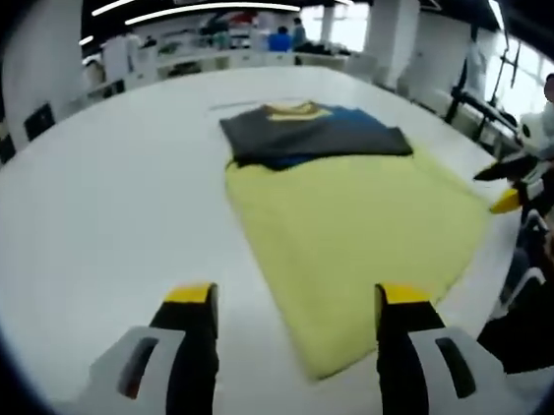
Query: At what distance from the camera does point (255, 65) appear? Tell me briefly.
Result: About 192.8 cm.
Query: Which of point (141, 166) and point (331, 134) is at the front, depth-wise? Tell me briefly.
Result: It's point (141, 166).
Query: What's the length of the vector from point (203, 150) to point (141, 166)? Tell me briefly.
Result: roughly 9.9 cm
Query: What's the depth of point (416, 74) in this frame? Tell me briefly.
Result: Roughly 296.5 cm from the viewpoint.
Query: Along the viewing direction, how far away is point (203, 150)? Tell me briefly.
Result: It's 28.4 cm away.
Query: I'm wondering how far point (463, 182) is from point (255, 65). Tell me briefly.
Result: Looks like 233.7 cm.
